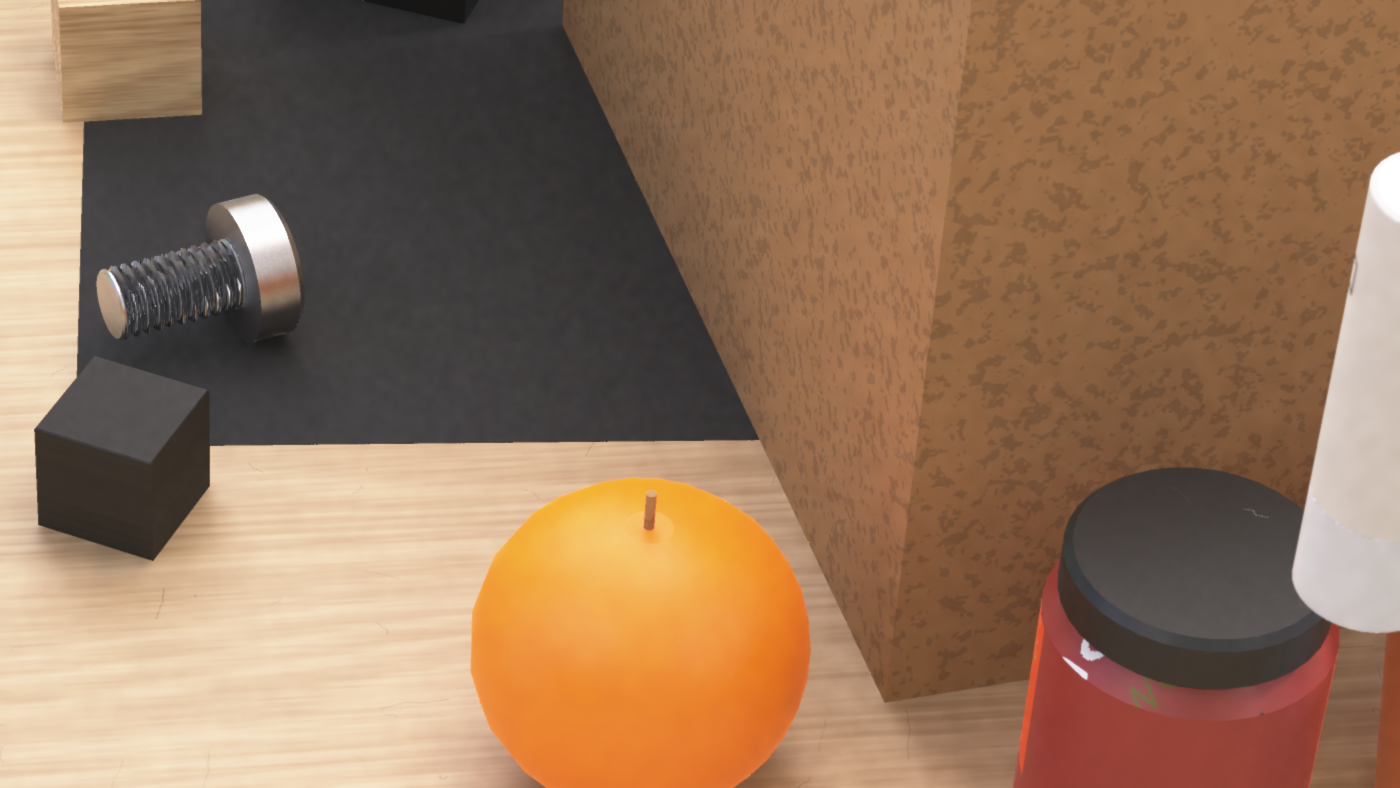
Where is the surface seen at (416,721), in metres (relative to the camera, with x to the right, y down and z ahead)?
(-0.069, 0.079, 1.053)

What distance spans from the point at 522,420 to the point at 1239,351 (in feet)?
0.690

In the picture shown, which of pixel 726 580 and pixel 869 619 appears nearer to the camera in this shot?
pixel 726 580

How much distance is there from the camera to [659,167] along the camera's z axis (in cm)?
120.4

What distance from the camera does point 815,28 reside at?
1.048 m

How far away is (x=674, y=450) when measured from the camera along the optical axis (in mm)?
1139

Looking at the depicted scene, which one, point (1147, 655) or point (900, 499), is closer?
point (1147, 655)

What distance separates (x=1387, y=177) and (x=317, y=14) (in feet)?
2.427

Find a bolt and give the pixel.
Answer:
(213, 278)

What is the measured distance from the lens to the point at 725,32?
1.123m

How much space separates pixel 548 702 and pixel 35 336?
0.236 metres

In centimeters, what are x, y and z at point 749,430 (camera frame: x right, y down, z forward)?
(1.3, 1.0, 114.7)

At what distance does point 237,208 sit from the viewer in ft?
3.757

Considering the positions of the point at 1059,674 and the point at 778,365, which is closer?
the point at 1059,674

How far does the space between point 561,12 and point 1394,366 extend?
73.1 centimetres

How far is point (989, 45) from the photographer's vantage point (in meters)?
0.947

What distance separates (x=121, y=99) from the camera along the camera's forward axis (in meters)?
1.233

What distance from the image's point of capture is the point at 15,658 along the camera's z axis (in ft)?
3.482
